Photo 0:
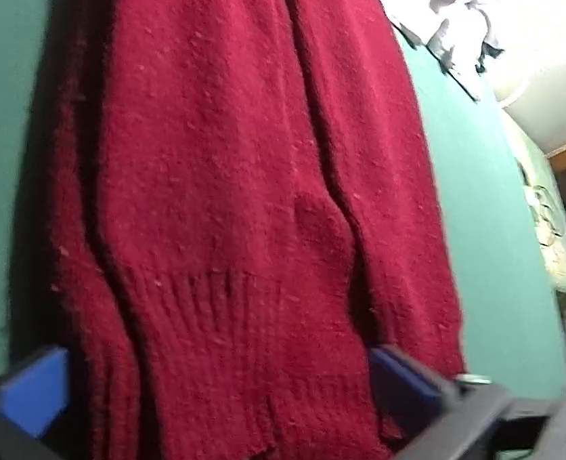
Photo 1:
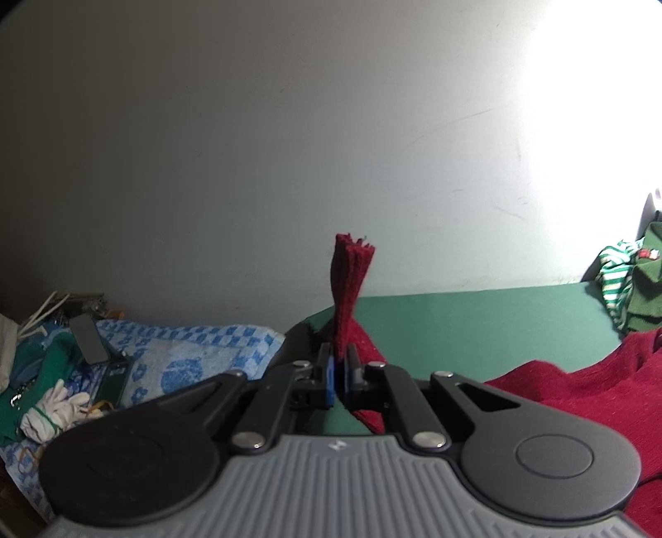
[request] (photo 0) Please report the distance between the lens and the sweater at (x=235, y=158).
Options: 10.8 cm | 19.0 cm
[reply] 19.0 cm
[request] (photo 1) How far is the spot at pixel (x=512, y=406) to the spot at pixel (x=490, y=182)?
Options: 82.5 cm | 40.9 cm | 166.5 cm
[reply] 40.9 cm
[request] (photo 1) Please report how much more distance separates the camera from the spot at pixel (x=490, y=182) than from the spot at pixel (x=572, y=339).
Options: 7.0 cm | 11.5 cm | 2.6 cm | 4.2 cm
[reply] 7.0 cm
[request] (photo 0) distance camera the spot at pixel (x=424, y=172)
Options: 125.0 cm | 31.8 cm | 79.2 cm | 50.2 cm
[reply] 31.8 cm
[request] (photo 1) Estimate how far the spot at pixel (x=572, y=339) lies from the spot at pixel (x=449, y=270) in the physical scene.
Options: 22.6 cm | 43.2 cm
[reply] 22.6 cm
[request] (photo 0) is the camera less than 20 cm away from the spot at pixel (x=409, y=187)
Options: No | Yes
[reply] No
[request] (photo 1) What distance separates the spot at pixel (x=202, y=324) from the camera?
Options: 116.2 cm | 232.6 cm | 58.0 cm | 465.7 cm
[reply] 58.0 cm
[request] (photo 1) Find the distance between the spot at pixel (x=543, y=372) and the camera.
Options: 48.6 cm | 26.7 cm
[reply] 26.7 cm
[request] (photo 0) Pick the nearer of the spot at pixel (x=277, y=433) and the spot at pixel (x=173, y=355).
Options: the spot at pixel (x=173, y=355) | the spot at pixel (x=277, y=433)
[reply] the spot at pixel (x=173, y=355)
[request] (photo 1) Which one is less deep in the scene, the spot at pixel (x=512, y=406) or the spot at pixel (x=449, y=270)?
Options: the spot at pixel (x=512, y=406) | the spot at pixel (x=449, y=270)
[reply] the spot at pixel (x=512, y=406)
